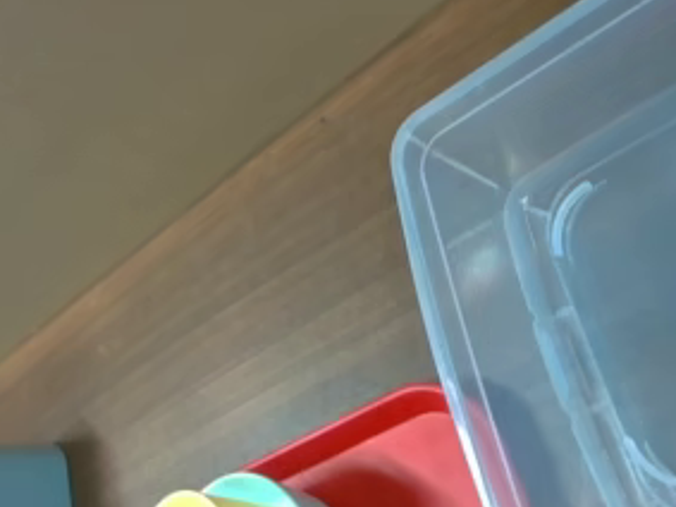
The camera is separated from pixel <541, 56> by 29.9cm.
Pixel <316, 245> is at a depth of 49.1cm.
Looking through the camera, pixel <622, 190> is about 36.4cm away.
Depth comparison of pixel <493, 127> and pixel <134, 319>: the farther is pixel <134, 319>.
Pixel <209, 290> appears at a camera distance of 55.1cm.
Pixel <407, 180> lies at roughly 32.4cm from the camera.
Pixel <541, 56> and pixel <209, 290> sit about 32.1cm from each other.
